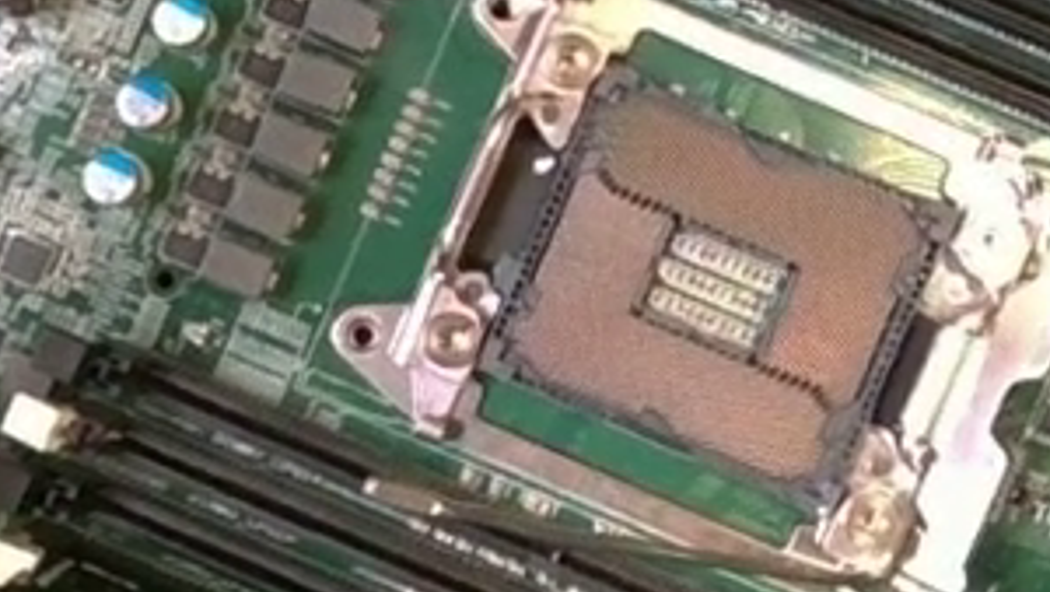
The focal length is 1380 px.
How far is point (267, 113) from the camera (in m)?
0.217
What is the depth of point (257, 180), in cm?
21.2
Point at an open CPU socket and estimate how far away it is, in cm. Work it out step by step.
Pixel: (726, 281)
Edge pixels: (464, 185), (996, 408)
Size in pixels = sqrt((996 - 464)**2 + (408 - 185)**2) = 577 px
True size ~ 8.6 cm
Distance from the camera = focal length * true size / size in pixels = 1380 * 8.6 / 577 = 20.6 cm
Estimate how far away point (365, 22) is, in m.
0.211
